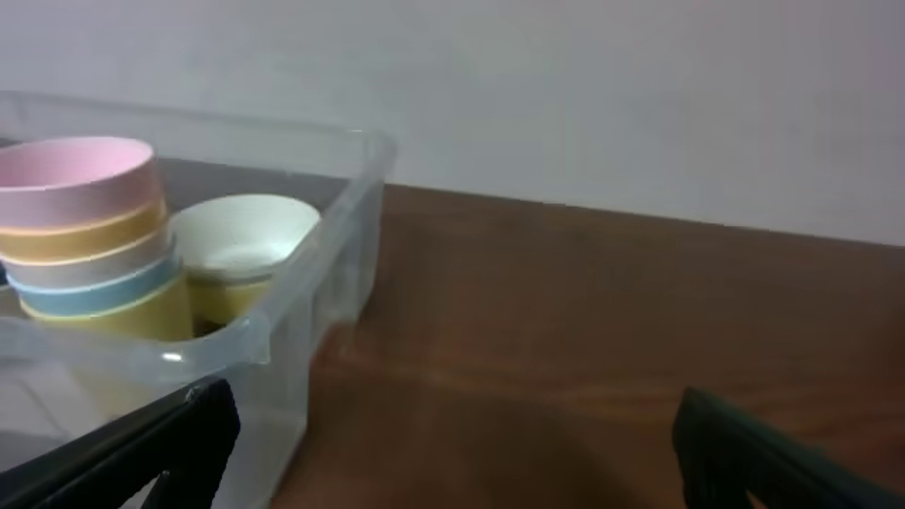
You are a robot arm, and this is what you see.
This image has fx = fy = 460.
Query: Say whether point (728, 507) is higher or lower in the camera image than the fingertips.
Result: lower
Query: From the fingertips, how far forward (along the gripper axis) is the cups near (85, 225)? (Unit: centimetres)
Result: approximately 11.6 cm
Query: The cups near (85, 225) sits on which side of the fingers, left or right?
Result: left
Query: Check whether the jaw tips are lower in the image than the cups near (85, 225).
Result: yes
